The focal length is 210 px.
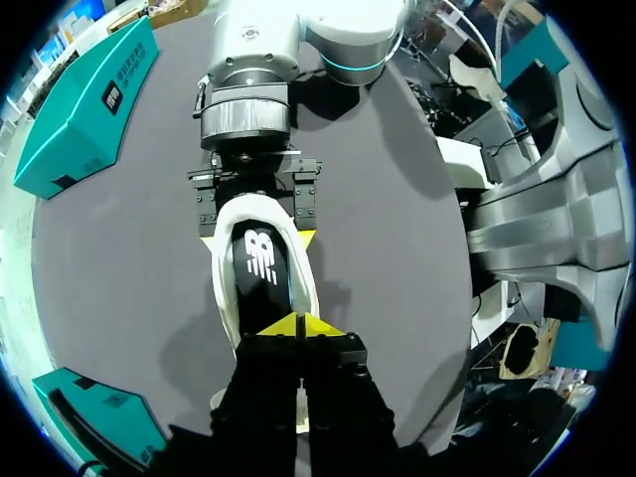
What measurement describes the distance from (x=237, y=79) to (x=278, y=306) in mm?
231

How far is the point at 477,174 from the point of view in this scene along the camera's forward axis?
650 millimetres

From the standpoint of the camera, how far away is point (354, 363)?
0.241 ft

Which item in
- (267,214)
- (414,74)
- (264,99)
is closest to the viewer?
(264,99)

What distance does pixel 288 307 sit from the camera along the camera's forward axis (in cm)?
21.3

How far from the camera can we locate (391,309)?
0.276 meters

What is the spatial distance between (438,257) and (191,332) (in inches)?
15.28

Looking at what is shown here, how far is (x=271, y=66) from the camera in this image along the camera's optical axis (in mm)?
142

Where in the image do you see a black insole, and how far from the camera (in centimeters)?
(260,260), 21.2 centimeters

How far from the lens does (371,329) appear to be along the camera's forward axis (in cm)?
26.7

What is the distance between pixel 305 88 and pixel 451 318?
48.4 centimetres

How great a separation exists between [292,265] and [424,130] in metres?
0.381

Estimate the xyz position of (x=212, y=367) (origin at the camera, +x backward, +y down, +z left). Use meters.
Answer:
(-0.221, 0.174, 0.133)

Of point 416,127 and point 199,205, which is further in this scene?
point 416,127

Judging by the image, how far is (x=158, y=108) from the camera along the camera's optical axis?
0.833ft

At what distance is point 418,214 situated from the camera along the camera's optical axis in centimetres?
30.7

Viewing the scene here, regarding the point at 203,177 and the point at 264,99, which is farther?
the point at 203,177

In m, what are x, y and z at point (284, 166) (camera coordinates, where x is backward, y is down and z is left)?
(-0.185, -0.066, 0.024)
